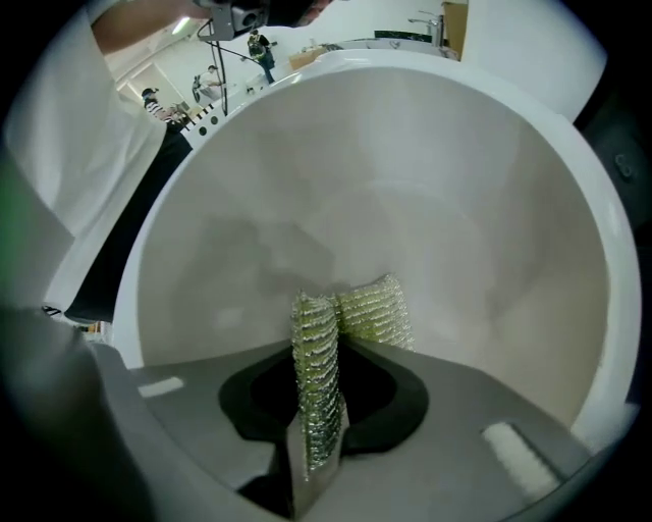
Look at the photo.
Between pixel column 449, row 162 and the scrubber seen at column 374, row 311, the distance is 14.4cm.
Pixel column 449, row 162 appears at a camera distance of 10.0cm.
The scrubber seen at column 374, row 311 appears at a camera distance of 11.1cm.
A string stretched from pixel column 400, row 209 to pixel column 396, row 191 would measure 1.6cm.
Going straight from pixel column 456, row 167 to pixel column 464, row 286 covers 10.6cm.
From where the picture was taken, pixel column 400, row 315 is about 11.4cm away.
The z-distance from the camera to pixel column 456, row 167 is 9.9cm.
